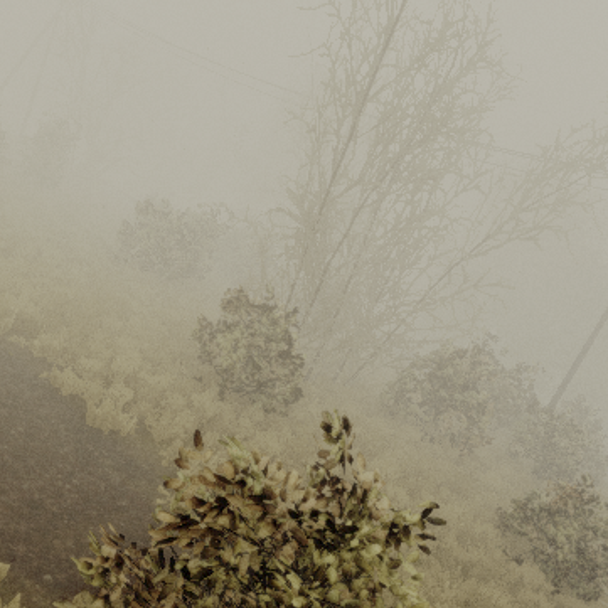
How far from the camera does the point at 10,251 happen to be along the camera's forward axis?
14.4m

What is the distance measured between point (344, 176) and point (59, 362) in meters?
8.45

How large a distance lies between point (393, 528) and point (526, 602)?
6957 mm

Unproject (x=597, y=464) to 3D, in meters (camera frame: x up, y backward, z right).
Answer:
(-6.87, -22.69, 12.47)

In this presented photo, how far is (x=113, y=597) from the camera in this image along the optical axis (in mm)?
3565

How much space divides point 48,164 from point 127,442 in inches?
977

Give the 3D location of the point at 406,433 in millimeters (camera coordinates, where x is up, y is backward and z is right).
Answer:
(-3700, -15023, 2895)

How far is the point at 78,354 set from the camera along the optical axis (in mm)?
10338

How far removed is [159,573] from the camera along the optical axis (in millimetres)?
3159

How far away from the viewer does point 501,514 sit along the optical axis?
434 inches

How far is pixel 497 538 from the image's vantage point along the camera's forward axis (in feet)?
33.5

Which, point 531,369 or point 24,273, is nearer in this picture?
point 24,273

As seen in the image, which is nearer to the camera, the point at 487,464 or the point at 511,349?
the point at 487,464

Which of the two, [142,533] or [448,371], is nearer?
[142,533]

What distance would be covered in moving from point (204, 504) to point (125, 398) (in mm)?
6918

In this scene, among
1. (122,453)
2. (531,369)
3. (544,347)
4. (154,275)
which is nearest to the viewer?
(122,453)

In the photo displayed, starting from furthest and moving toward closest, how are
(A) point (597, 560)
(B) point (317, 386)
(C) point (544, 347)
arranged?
1. (C) point (544, 347)
2. (B) point (317, 386)
3. (A) point (597, 560)

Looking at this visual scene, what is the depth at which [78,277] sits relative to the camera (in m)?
14.8

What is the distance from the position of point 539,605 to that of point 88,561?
329 inches

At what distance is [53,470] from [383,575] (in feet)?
15.8

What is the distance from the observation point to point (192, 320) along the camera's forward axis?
1534 cm

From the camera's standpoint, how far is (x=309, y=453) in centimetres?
1039
